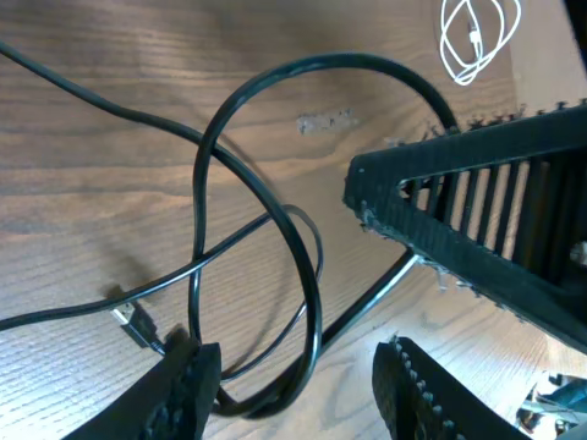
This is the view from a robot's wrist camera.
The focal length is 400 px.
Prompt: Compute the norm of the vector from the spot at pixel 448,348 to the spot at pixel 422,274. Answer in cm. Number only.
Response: 11.5

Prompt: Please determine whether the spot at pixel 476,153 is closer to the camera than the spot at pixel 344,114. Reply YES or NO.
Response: YES

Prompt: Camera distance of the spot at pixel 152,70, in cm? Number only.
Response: 25.5

